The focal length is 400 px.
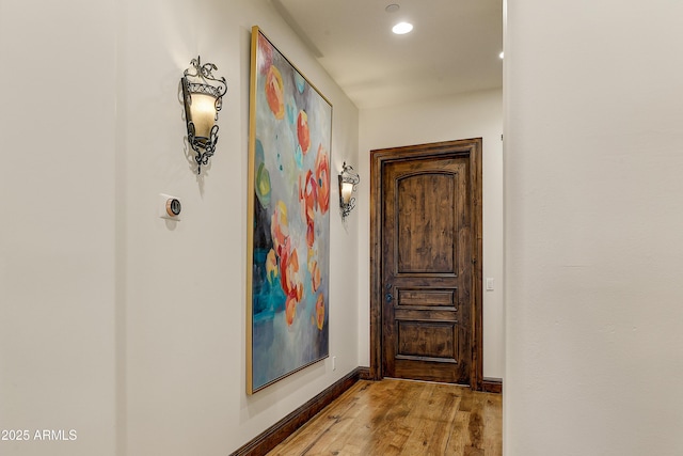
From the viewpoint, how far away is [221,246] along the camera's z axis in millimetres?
2119

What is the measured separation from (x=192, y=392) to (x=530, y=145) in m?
1.83

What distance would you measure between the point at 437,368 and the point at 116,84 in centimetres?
372

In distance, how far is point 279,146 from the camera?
8.59 feet

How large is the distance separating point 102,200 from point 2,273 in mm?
373

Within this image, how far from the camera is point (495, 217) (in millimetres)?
3893

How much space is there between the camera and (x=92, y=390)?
1.40m

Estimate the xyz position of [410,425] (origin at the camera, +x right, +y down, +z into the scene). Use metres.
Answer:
(0.51, 1.46, 2.97)

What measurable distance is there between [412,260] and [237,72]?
268cm

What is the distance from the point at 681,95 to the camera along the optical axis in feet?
1.87

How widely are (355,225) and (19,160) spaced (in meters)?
3.25

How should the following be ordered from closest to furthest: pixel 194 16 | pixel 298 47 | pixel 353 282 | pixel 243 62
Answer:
pixel 194 16 → pixel 243 62 → pixel 298 47 → pixel 353 282

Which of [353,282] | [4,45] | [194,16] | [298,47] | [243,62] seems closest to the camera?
[4,45]

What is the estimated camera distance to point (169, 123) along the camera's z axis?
5.82 feet

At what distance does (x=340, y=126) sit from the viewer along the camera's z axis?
3.94 m

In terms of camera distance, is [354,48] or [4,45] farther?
[354,48]

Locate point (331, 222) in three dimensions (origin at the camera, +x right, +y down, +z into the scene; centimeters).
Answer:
(-9, -5, 360)

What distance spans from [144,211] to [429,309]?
3165 millimetres

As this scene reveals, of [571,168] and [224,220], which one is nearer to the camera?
[571,168]

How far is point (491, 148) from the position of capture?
3.93 meters

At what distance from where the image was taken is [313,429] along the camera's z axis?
9.46ft

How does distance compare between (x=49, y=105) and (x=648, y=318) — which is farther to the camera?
(x=49, y=105)

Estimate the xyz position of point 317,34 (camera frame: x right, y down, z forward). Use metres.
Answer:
(-0.18, -1.44, 3.00)
